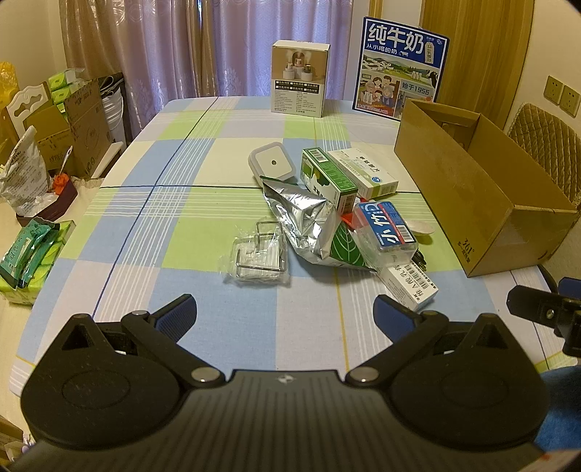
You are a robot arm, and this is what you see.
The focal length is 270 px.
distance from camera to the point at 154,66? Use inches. 49.2 inches
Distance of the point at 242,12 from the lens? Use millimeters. 1126 millimeters
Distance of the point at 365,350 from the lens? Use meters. 0.254 meters
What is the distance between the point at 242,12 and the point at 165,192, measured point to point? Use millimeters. 1343 millimeters
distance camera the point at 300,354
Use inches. 9.9 inches
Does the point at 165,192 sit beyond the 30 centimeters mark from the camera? yep
